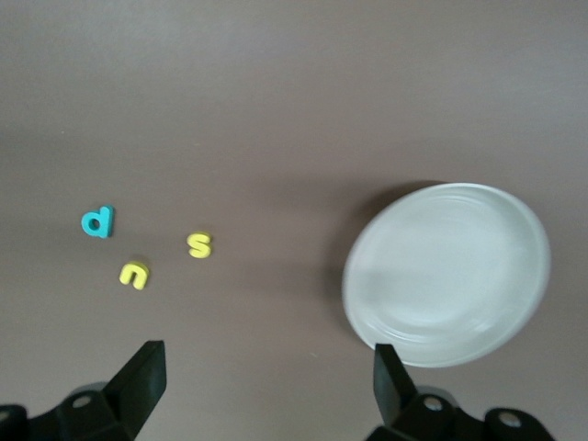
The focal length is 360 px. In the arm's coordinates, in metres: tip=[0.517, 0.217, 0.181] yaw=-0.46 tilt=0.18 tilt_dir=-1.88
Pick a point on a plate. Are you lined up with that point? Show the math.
Plate: pixel (446, 275)
Going straight down, the gripper lands at: (277, 227)
Gap right in the image ≈ 0.170 m
Gap up in the image ≈ -0.052 m
Image right, in the arm's axes = (cos(yaw), sin(yaw)) = (cos(-0.46), sin(-0.46)) = (0.896, -0.444)
Image up, in the arm's axes = (-sin(yaw), cos(yaw)) = (0.444, 0.896)
Move = gap right × image right + gap up × image up = 0.170 × (0.896, -0.444) + (-0.052) × (0.444, 0.896) = (0.129, -0.122) m
Goal = tip + move = (0.517, 0.217) + (0.129, -0.122) = (0.646, 0.095) m
Distance to move = √(0.129² + (-0.122)²) = 0.178 m
Lined up (within 0.02 m)? 0.178 ≥ 0.02, so no
